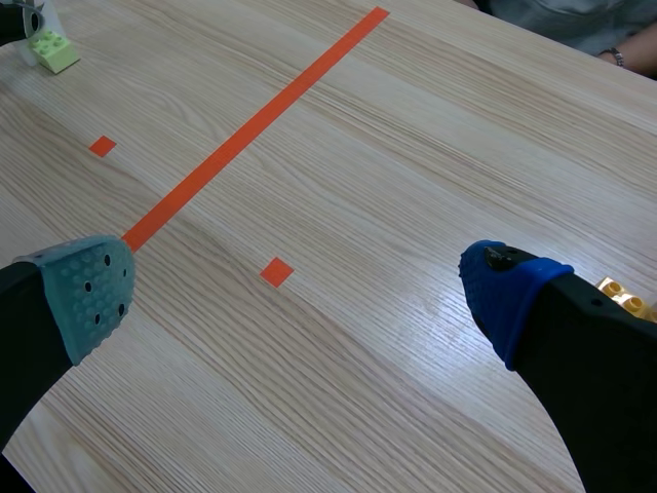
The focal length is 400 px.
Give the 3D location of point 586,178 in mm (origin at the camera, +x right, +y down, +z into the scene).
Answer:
(235, -62, 370)

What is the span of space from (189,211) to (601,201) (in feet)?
1.214

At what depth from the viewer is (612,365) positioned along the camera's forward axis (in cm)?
6.7

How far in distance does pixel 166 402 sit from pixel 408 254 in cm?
21.7

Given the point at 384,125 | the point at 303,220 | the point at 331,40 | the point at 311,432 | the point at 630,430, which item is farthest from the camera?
the point at 331,40

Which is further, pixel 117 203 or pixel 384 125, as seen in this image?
pixel 384 125

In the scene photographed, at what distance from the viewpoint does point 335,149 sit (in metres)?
0.387

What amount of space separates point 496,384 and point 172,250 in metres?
0.278

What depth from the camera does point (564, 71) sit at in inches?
17.00

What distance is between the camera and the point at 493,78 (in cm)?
42.8

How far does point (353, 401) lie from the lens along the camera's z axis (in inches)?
11.30

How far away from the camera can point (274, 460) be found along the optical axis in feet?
0.888

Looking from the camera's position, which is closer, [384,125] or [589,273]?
[589,273]

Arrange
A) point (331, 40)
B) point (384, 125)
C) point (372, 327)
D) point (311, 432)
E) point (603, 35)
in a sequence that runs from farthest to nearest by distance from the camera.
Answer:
point (603, 35)
point (331, 40)
point (384, 125)
point (372, 327)
point (311, 432)

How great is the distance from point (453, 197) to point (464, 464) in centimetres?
21.3

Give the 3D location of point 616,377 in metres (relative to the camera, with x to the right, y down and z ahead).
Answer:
(0.047, 0.022, 0.067)

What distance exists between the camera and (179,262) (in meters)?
0.336

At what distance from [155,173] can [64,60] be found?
198 millimetres

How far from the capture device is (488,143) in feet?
1.277

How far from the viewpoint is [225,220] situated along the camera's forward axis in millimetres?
354

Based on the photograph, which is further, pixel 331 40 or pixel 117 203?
pixel 331 40

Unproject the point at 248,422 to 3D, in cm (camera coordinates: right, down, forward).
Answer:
(-6.0, 12.5, 28.1)

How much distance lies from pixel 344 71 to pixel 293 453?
0.371 metres
